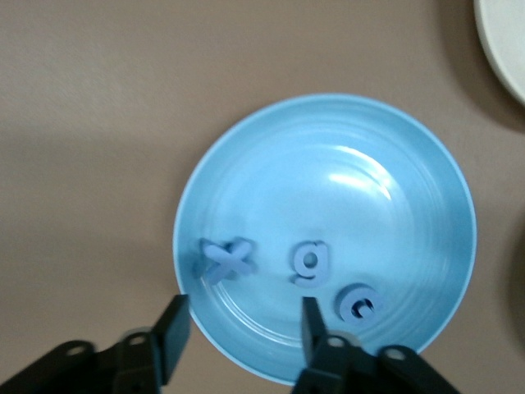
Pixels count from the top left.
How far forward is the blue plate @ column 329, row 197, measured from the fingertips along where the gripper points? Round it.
Estimated 6 centimeters.
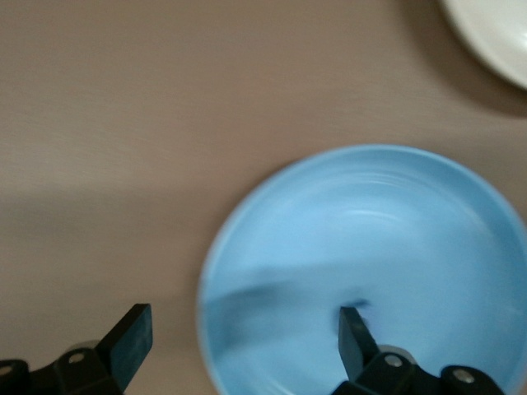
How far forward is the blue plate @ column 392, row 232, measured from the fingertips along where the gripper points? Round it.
Estimated 4 centimeters.
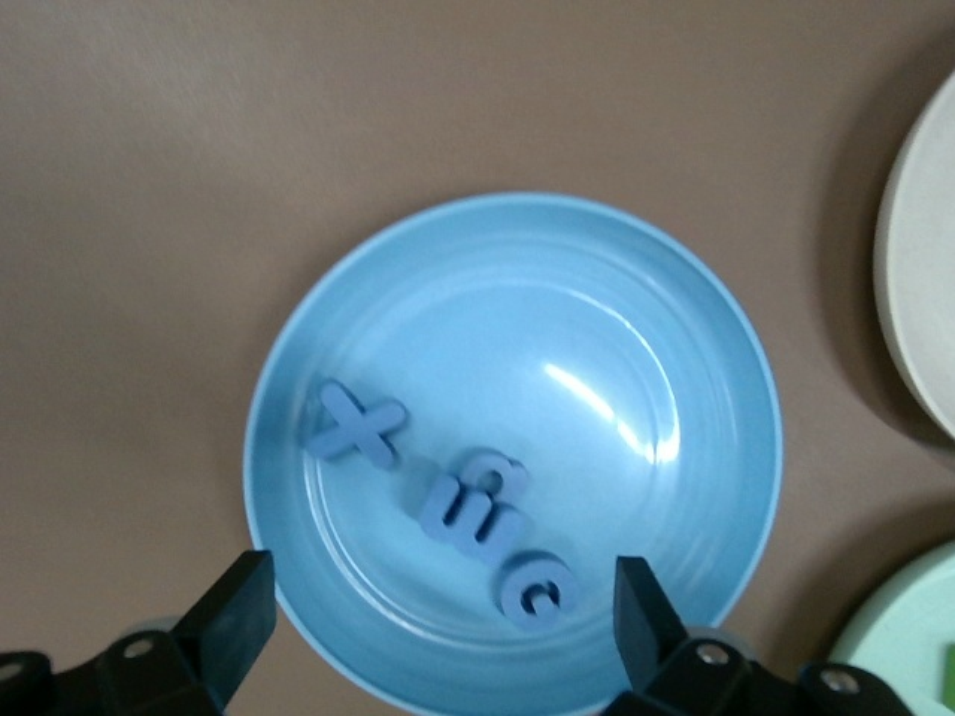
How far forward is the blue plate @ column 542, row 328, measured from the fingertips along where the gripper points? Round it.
Estimated 7 centimeters.
